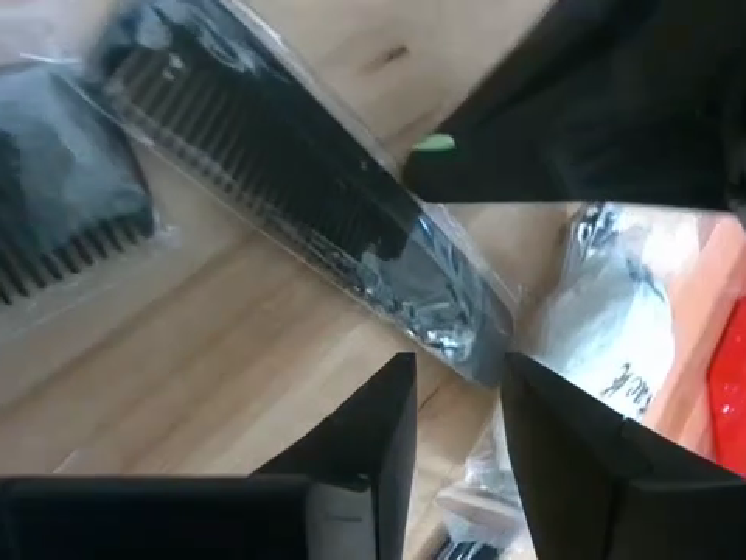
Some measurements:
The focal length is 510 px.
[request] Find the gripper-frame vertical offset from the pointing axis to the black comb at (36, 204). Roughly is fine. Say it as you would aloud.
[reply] Four centimetres up.
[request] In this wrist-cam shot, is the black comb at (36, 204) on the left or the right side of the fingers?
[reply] Left.
